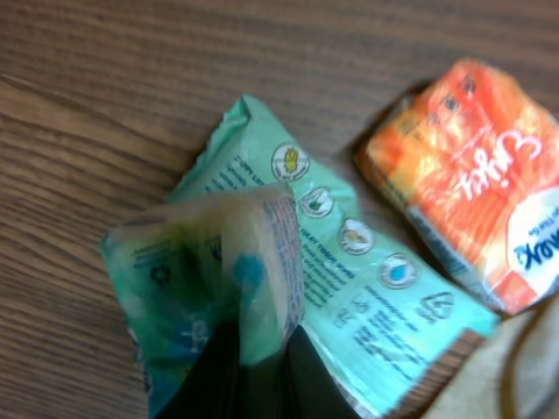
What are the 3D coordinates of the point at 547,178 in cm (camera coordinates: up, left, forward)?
(1.0, -9.0, 13.0)

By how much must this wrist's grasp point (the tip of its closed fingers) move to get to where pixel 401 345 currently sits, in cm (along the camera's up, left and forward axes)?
(-0.9, -4.4, 2.6)

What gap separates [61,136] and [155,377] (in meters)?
0.100

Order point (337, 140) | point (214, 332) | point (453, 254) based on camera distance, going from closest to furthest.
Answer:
point (214, 332)
point (453, 254)
point (337, 140)

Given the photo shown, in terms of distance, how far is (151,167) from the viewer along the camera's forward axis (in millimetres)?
144

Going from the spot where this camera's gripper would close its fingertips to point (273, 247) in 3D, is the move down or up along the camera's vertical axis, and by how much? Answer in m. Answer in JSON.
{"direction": "up", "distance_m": 0.026}

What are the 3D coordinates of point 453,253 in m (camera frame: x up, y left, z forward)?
(-0.015, -0.059, 0.131)

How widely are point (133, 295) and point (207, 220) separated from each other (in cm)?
2.7

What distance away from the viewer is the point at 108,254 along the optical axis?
89 mm

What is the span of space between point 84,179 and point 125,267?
0.070 meters

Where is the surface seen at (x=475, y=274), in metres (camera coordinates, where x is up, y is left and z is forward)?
(-0.022, -0.066, 0.131)

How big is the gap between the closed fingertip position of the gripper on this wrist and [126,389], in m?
0.081

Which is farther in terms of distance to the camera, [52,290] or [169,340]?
[52,290]

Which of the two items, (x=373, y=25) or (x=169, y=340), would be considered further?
(x=373, y=25)

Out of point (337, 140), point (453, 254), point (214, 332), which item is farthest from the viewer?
point (337, 140)

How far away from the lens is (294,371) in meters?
0.069

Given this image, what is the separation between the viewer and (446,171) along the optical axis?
5.09 inches

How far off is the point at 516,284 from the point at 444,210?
36mm

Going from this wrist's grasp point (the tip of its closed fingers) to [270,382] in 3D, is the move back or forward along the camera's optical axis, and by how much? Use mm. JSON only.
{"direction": "back", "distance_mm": 18}

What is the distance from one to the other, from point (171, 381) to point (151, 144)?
88 mm

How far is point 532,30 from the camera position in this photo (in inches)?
6.32

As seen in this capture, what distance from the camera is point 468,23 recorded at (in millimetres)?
158

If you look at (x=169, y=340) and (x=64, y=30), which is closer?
(x=169, y=340)

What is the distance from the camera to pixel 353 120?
0.153m

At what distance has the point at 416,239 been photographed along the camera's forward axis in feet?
0.505

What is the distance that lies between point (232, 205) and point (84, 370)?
108mm

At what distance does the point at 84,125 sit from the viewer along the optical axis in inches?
5.57
